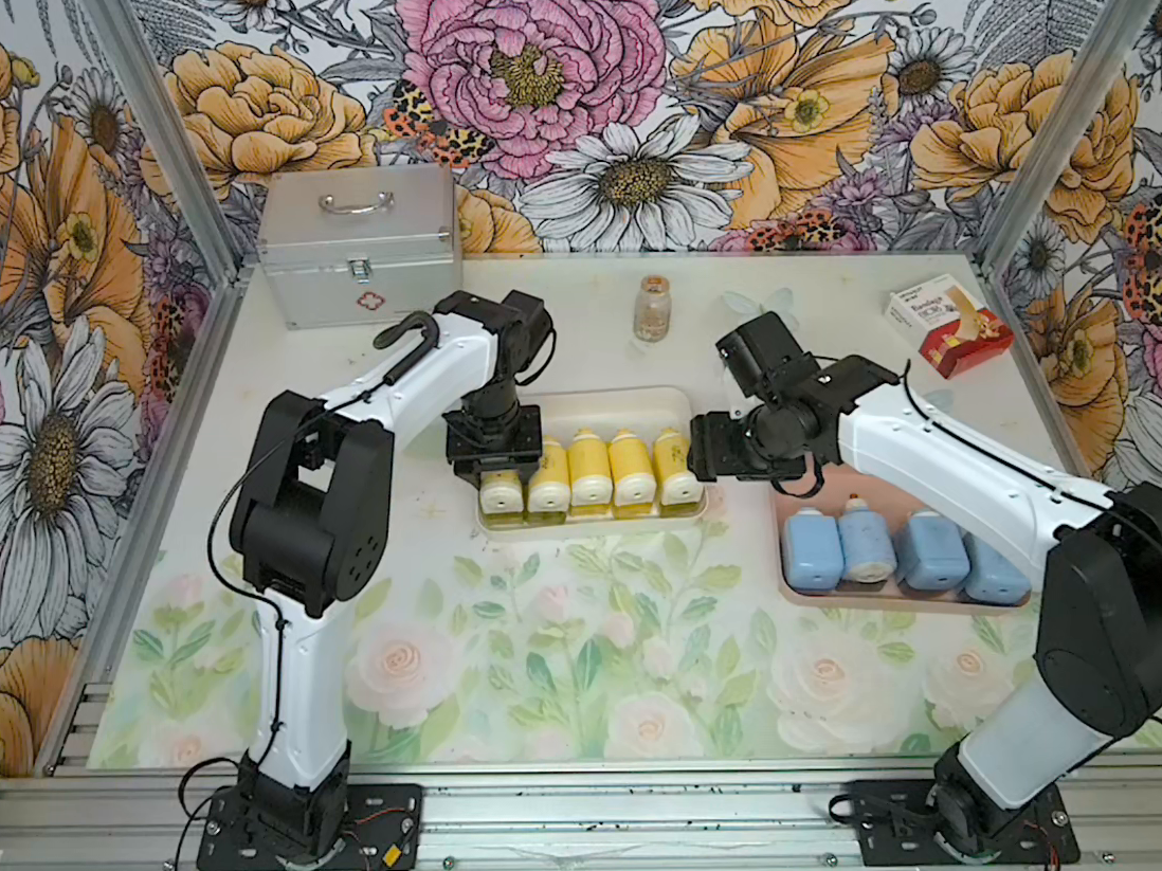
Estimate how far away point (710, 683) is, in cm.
84.3
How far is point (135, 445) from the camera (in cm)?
103.1
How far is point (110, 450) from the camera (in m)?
0.968
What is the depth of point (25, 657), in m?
0.820
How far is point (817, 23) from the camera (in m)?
0.987
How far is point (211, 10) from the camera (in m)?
0.966
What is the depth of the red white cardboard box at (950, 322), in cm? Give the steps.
True span ≈ 14.5 cm
Edge pixels: (919, 279), (982, 364)
Apparent span = sqrt((982 - 919)^2 + (364 - 279)^2) = 106 px
Focal length ≈ 800 px
Depth = focal length * true span / apparent span = 800 * 14.5 / 106 = 109.4 cm
